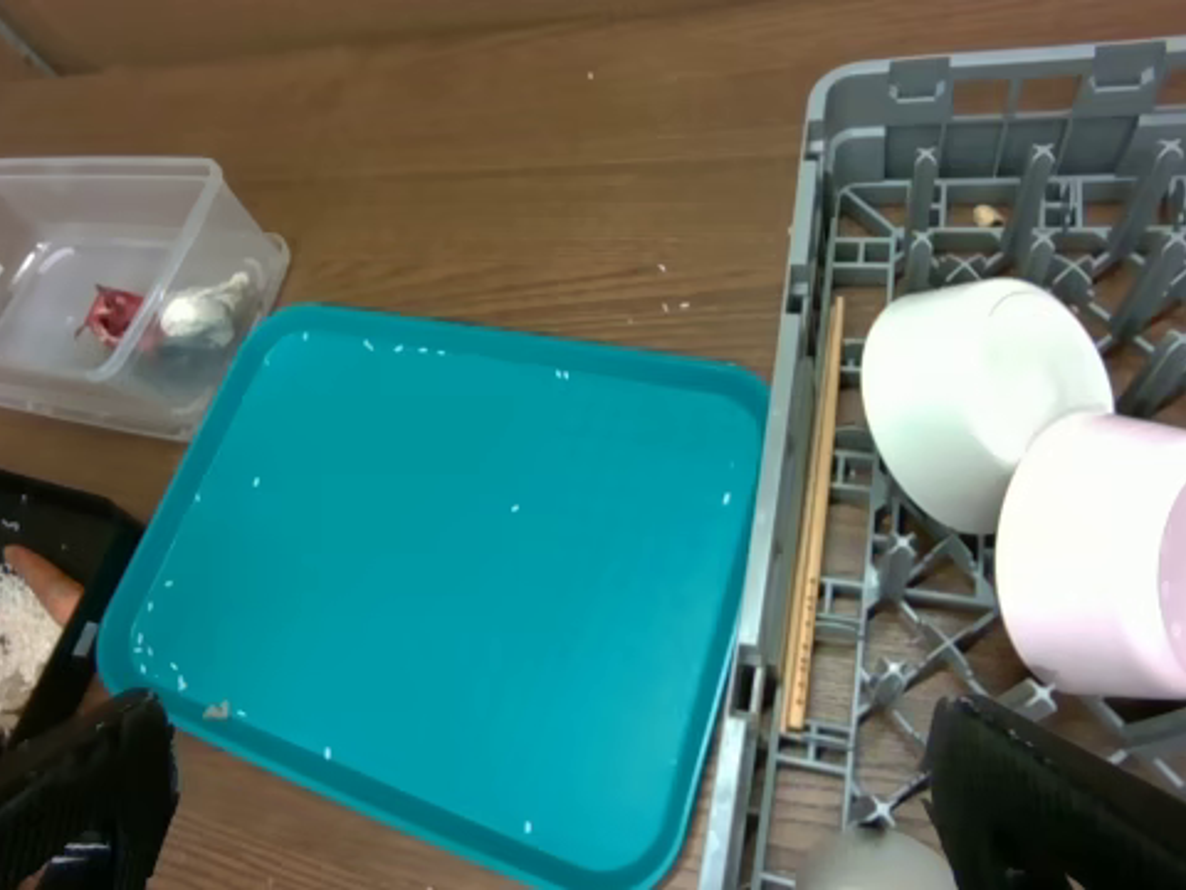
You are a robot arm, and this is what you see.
Width-wise, the white bowl at pixel x=984, y=369 comes in at 0.105 m.
As for the teal tray and the white bowl at pixel x=984, y=369, the farther away is the teal tray.
The direct distance between the teal tray at pixel x=436, y=577 and the white bowl at pixel x=984, y=369 works out to 0.321 m.
